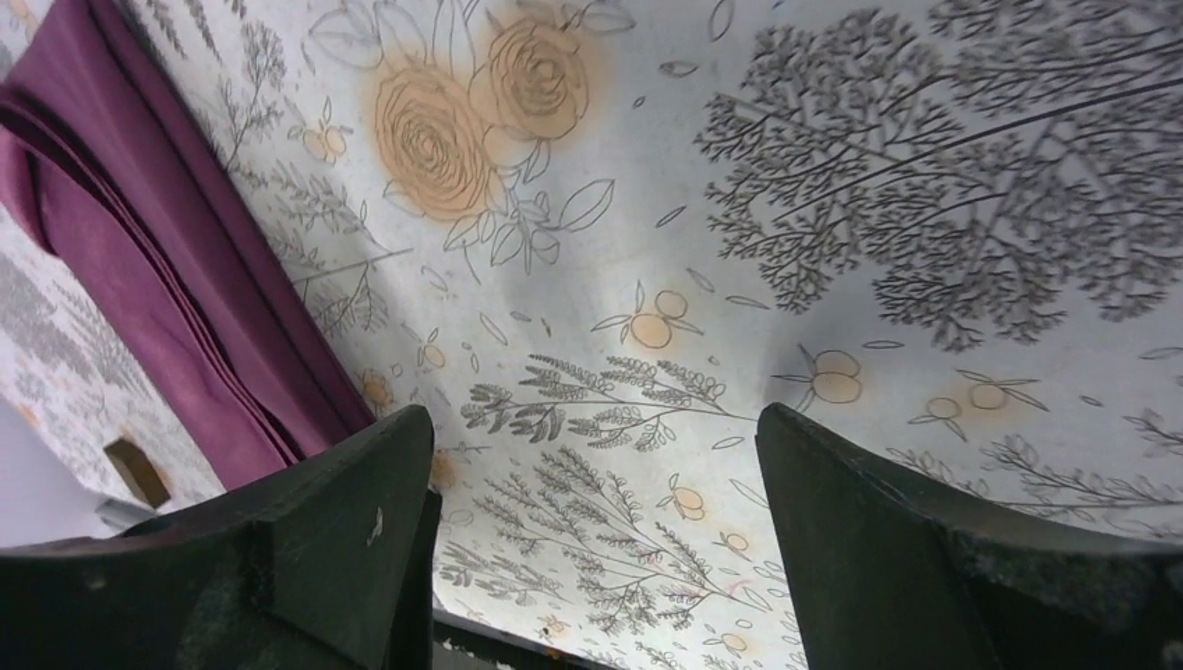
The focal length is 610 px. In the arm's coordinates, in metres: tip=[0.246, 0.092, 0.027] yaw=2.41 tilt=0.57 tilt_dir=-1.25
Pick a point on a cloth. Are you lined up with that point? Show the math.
Cloth: at (116, 191)
Where the gripper would land: (639, 361)
Error right in the image ≈ -0.225 m
Error up in the image ≈ 0.016 m
Image right, in the arm's axes = (cos(yaw), sin(yaw)) = (cos(2.41), sin(2.41)) = (-0.744, 0.668)
Image up, in the arm's axes = (-sin(yaw), cos(yaw)) = (-0.668, -0.744)
Move = error right × image right + error up × image up = -0.225 × (-0.744, 0.668) + 0.016 × (-0.668, -0.744) = (0.157, -0.162) m
Goal = tip + move = (0.246, 0.092) + (0.157, -0.162) = (0.403, -0.070) m
Length of the move = √(0.157² + (-0.162)²) = 0.226 m
Lined up (within 0.02 m)? 0.226 ≥ 0.02, so no
